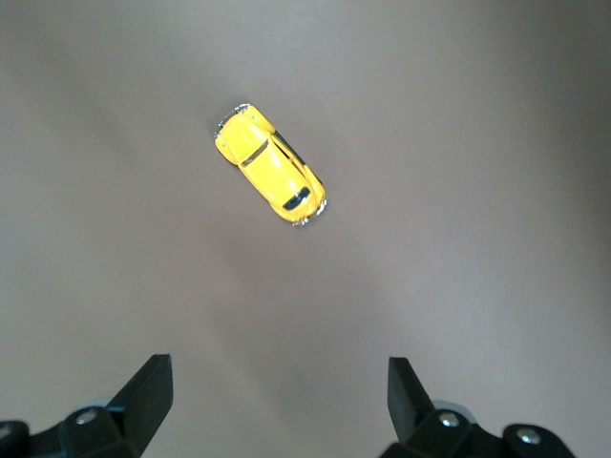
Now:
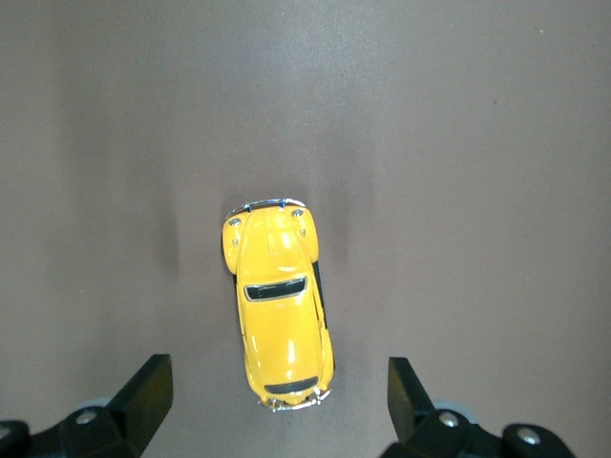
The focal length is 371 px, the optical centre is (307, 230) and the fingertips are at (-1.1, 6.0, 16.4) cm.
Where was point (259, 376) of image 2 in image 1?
[276, 204]
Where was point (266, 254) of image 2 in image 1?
[241, 140]
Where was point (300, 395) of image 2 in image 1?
[308, 203]
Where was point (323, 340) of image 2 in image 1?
[300, 167]
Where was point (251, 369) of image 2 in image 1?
[271, 203]
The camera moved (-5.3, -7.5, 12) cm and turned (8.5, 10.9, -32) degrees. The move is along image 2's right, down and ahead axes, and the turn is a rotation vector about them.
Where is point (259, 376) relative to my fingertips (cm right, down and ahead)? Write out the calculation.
In image 1: (276, 204)
Lens distortion: small
Corrected for the turn = (276, 204) rotated by (-8.5, -10.9, 32) degrees = (211, 224)
Parallax in y = 224 - 376 = -152 px
Pixels from centre = 224 - 230 = -6 px
Depth = (focal length * move down - pixels from centre * move ahead) / parallax = (371 * (-7.5) - (-6) * 12) / (-152) = (-2782.5 - (-72)) / (-152) = -2710.5 / (-152) = 17.8 cm
Right of the camera = (x - centre x) * depth / focal length = (259 - 307) * 17.8 / 371 = -2.3 cm
Down from the camera = (y - centre y) * depth / focal length = (376 - 230) * 17.8 / 371 = 7.0 cm
Offset = (right, down, depth) - fingertips = (-2.3, 7.0, 17.8) - (-1.1, 6.0, 16.4) = (-1.2, 1.0, 1.4) cm
Is that point where the fingertips would close? maybe
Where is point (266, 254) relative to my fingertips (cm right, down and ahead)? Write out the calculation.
In image 1: (241, 140)
Lens distortion: small
Corrected for the turn = (241, 140) rotated by (-8.5, -10.9, 32) degrees = (216, 151)
Parallax in y = 151 - 254 = -103 px
Pixels from centre = 151 - 230 = -79 px
Depth = (focal length * move down - pixels from centre * move ahead) / parallax = (371 * (-7.5) - (-79) * 12) / (-103) = (-2782.5 - (-948)) / (-103) = -1834.5 / (-103) = 17.8 cm
Right of the camera = (x - centre x) * depth / focal length = (266 - 307) * 17.8 / 371 = -2.0 cm
Down from the camera = (y - centre y) * depth / focal length = (254 - 230) * 17.8 / 371 = 1.2 cm
Offset = (right, down, depth) - fingertips = (-2.0, 1.2, 17.8) - (-1.1, 6.0, 16.4) = (-0.9, -4.8, 1.4) cm
Is that point where the fingertips would close? no
